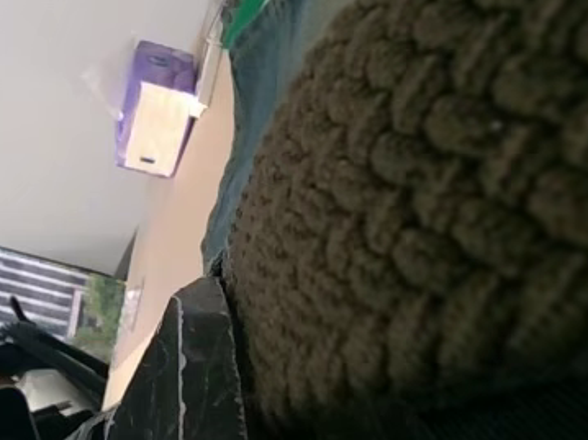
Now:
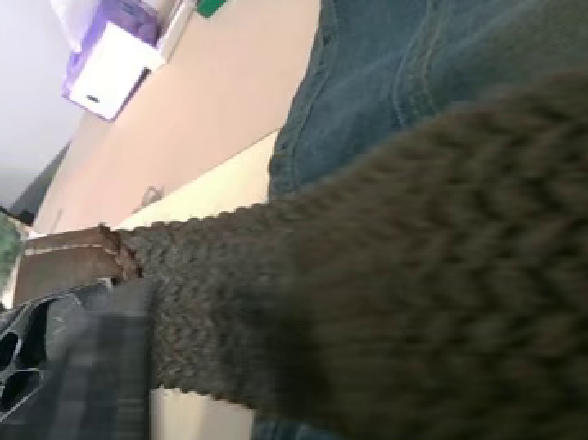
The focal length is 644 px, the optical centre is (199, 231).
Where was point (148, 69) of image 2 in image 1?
[193, 117]
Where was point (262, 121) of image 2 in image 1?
hidden
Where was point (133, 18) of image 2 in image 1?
[167, 70]
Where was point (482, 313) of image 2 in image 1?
on the gripper
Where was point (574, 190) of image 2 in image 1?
on the gripper
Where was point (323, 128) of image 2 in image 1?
hidden
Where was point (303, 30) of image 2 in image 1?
hidden
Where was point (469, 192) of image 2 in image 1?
on the gripper
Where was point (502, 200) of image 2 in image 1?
on the gripper
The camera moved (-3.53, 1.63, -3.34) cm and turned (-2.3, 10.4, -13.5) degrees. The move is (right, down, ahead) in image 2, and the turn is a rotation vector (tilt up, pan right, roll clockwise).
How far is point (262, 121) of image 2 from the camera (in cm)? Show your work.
In image 1: hidden, so can't triangulate
Estimated depth ≈ 34.4 cm
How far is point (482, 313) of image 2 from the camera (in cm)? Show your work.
In image 1: it moves with the camera, so can't triangulate
Estimated depth ≈ 5.6 cm
